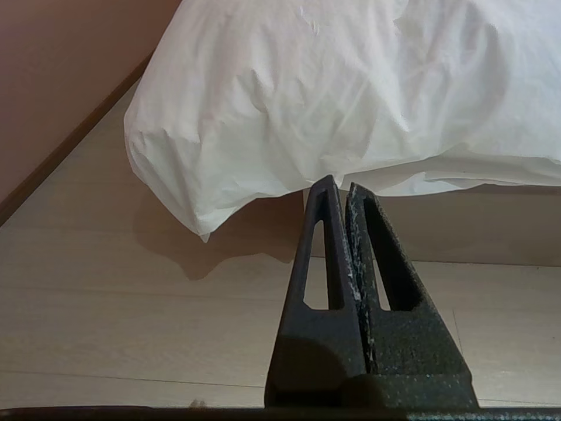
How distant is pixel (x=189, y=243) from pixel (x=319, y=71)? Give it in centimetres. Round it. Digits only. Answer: 65
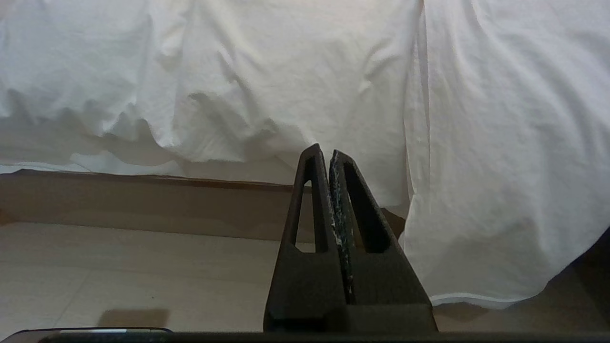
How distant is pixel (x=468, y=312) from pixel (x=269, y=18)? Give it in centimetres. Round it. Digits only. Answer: 74
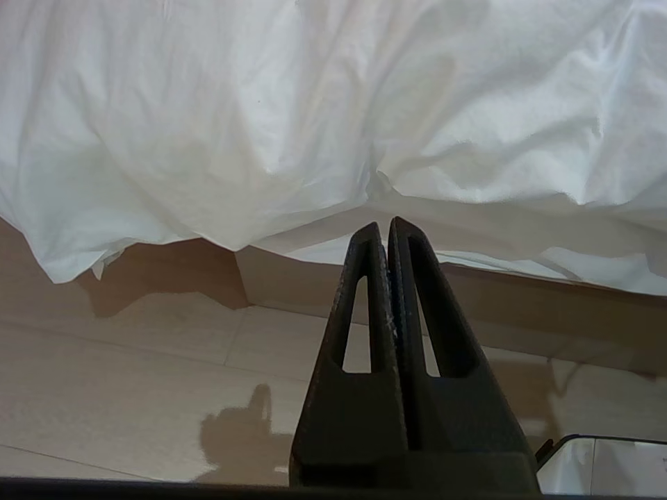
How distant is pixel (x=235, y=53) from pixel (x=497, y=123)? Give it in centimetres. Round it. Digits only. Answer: 22
